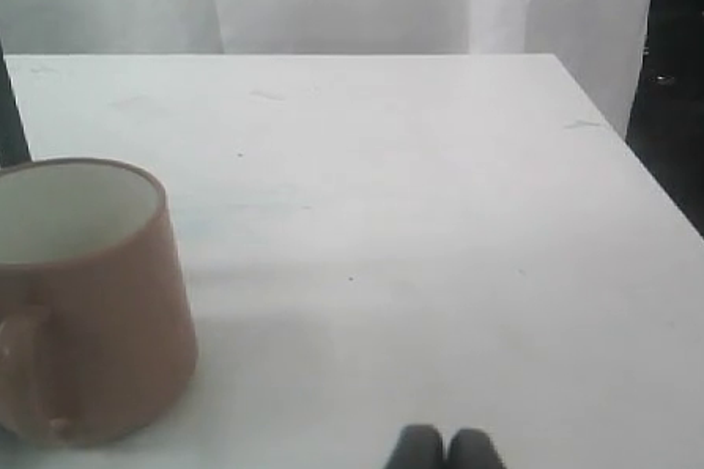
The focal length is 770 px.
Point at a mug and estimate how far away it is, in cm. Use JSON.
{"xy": [70, 299], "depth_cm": 28.4}
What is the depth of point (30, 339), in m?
0.28
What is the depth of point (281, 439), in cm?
34.0
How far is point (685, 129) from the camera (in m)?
2.37
